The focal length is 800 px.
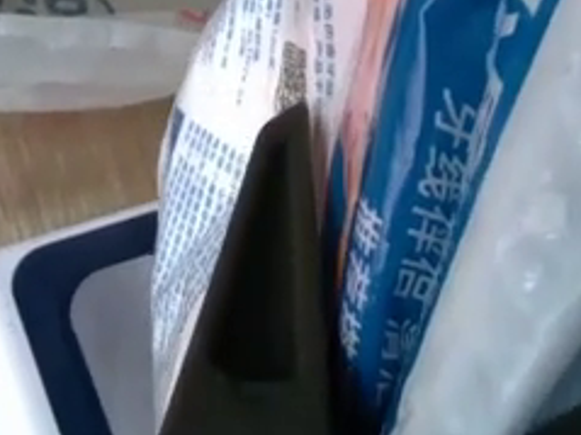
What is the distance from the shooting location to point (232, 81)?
0.138 m

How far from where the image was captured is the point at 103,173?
0.972 feet

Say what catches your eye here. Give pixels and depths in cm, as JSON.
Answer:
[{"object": "scanner", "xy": [54, 407], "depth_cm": 19.8}]

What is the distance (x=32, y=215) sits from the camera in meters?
0.276

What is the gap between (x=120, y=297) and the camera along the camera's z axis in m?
0.215

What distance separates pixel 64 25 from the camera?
0.256 m

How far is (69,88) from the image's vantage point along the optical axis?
279mm

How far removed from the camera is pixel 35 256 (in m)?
0.210

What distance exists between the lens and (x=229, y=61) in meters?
0.140
